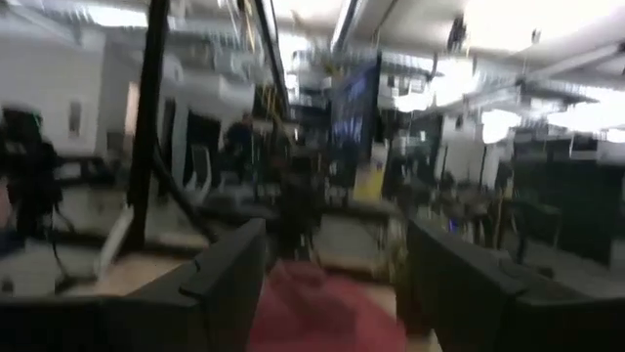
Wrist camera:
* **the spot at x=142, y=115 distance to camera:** 28.4 in
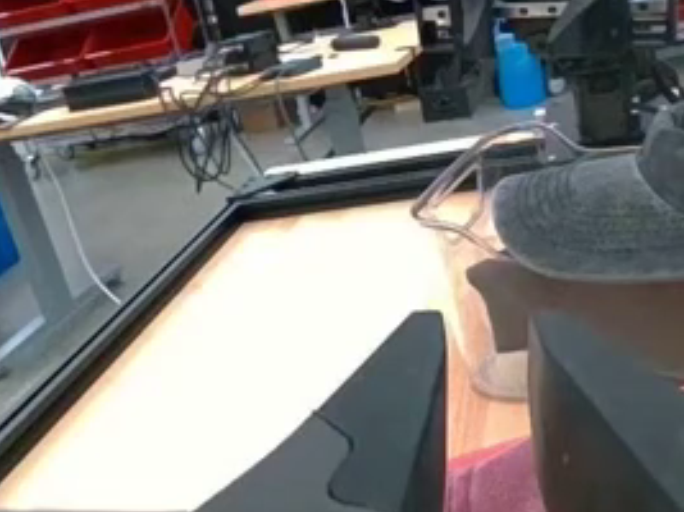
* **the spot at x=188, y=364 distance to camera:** 22.8 in
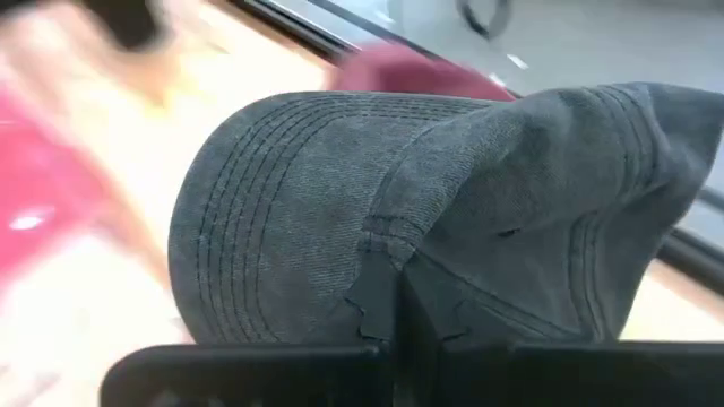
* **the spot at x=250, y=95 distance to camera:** 16.2 in
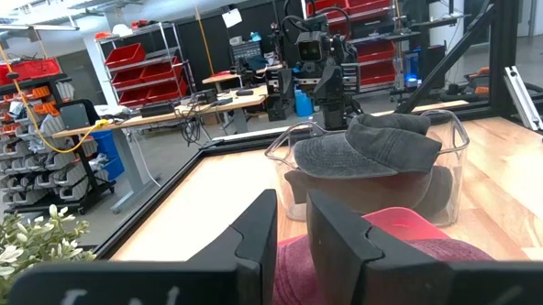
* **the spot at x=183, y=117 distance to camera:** 84.2 in
